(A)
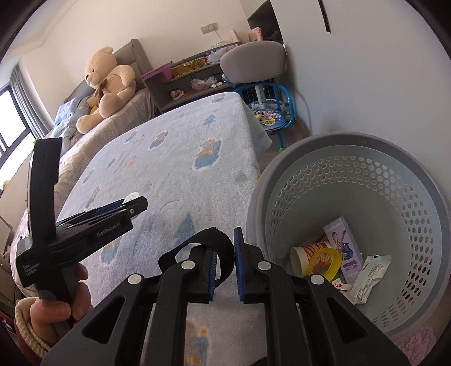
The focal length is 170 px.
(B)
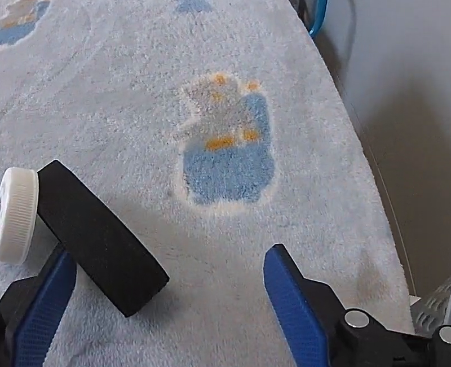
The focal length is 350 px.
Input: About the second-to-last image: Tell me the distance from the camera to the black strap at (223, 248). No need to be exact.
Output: About 10 centimetres
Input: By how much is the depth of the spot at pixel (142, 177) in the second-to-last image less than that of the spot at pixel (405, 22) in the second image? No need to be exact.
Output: 19 centimetres
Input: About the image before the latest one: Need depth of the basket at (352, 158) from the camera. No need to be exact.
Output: About 21 centimetres
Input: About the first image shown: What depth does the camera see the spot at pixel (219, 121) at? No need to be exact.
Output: About 38 centimetres
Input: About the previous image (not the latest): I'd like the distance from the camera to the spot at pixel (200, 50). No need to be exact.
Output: About 137 centimetres
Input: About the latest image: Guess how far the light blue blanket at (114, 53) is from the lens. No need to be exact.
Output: About 20 centimetres
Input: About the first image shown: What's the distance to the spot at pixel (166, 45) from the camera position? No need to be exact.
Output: About 130 centimetres
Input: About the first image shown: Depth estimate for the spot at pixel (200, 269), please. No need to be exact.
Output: About 8 centimetres
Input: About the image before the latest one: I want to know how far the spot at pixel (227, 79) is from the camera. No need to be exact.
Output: About 87 centimetres
